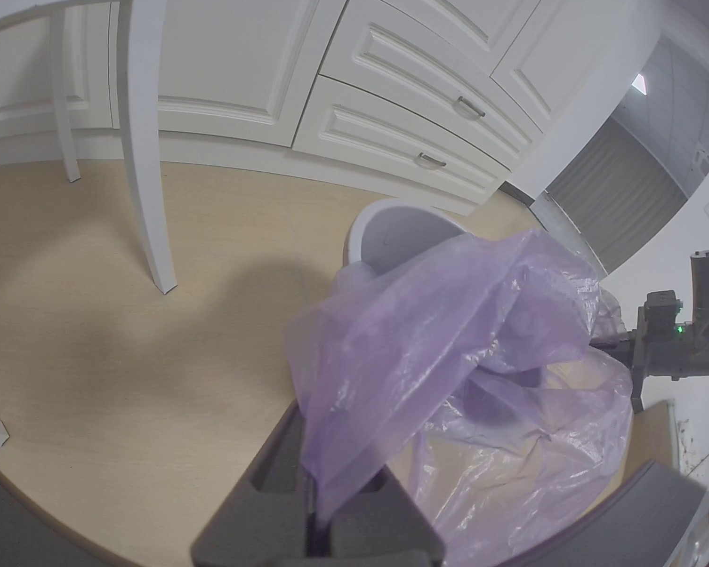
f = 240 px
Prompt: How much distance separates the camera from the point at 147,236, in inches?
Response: 7.9 in from the camera.

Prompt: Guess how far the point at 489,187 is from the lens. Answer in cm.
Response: The point at 489,187 sits about 84.4 cm away.

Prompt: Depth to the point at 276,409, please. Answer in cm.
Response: Depth: 29.4 cm.

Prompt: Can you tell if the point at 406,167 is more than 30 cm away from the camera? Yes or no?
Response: Yes

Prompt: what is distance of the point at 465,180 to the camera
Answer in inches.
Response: Its depth is about 30.7 in.

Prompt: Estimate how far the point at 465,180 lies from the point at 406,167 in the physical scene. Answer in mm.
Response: Just about 265 mm.

